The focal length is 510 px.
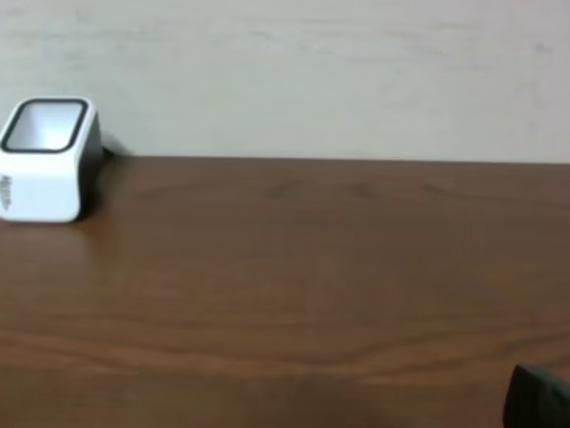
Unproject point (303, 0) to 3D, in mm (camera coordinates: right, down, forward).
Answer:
(18, -212, 522)

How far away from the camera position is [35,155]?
1.429 feet

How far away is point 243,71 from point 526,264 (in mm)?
332

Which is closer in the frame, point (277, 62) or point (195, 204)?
point (195, 204)

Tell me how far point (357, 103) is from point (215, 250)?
24.9cm

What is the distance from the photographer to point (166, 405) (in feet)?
0.96

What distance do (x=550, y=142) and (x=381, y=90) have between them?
206 millimetres

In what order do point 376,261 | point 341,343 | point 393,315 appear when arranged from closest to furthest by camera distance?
point 341,343
point 393,315
point 376,261

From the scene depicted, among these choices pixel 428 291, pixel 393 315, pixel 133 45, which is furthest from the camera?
pixel 133 45

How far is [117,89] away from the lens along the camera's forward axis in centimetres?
55.7

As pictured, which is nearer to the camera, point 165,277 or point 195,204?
point 165,277

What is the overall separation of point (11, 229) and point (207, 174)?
21.1 cm

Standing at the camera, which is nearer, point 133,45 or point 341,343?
point 341,343

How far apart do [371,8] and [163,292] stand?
1.154ft

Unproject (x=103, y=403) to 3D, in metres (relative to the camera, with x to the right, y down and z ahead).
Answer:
(-0.107, 0.112, 0.289)

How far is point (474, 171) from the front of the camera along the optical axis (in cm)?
60.1

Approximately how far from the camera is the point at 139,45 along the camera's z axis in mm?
535

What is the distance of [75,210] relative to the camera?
44.9 cm

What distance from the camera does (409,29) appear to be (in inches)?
21.33

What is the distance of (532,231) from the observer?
0.49m

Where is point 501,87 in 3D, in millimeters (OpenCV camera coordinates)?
(230, -135, 577)

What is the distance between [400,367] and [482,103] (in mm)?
362

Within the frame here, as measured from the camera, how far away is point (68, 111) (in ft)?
1.58
